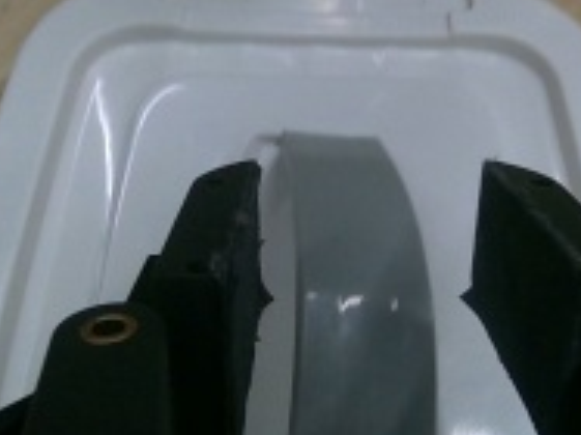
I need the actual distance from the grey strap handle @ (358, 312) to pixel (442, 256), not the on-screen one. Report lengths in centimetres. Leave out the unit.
4.9

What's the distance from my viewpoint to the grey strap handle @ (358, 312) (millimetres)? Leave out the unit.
122

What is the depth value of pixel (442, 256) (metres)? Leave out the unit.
0.163

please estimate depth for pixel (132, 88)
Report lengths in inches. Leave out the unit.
7.5

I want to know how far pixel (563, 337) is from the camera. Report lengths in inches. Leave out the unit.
3.0

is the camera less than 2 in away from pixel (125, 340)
No.

